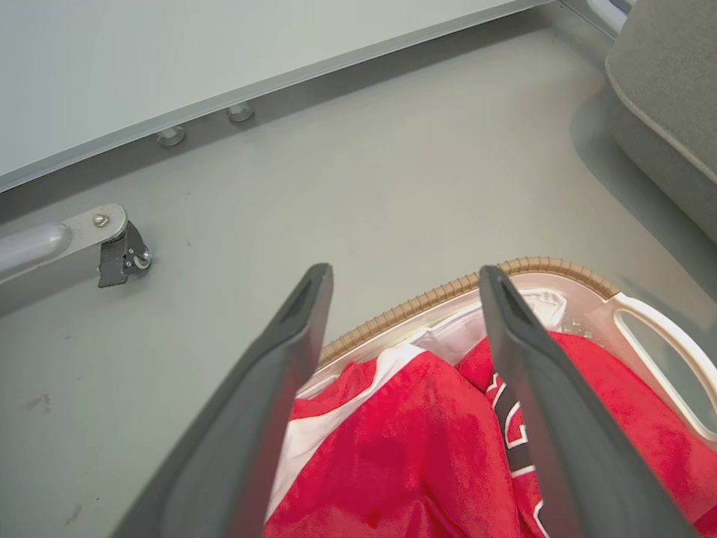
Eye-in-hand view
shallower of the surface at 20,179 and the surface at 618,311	The surface at 618,311
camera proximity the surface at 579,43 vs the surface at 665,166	The surface at 665,166
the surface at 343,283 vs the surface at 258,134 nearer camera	The surface at 343,283
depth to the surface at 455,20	50.1 centimeters
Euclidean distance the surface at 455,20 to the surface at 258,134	33.2 centimeters
